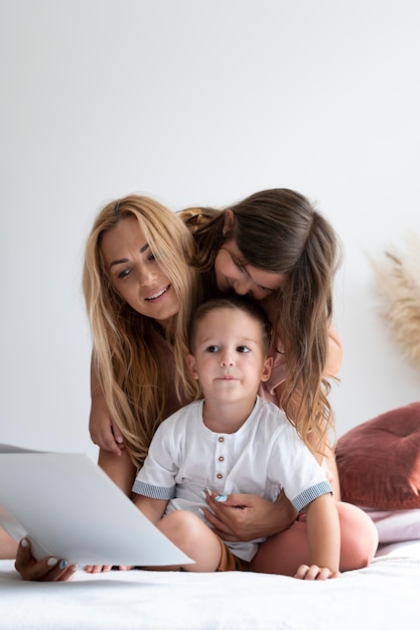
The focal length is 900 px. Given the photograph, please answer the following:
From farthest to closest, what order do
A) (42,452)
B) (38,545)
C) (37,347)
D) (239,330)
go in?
(37,347) → (239,330) → (38,545) → (42,452)

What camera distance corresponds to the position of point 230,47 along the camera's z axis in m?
3.15

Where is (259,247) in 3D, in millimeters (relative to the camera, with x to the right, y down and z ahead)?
(97, -134, 1766)

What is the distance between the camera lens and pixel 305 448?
65.8 inches

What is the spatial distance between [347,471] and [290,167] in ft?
4.52

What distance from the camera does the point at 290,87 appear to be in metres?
3.15

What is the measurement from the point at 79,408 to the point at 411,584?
6.19 feet

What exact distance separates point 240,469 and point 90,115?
1791 millimetres

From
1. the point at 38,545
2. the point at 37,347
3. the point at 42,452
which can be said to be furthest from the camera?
the point at 37,347

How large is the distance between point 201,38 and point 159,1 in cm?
20

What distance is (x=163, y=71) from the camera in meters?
3.12

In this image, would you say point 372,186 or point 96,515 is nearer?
point 96,515

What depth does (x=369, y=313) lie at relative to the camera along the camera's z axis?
3104 millimetres

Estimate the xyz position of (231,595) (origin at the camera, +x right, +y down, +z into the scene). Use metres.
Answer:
(0.03, 0.36, 1.16)

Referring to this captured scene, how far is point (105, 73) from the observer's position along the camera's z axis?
10.2ft

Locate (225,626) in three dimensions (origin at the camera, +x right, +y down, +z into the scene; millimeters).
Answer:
(17, 357, 1027)

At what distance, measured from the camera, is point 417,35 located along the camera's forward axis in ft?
10.4

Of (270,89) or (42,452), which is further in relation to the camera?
(270,89)

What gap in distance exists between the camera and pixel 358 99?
10.4 feet

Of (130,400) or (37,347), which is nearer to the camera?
(130,400)

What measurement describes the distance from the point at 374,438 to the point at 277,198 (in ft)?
2.27

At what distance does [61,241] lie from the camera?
3.05 m

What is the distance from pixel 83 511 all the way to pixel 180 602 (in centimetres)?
18
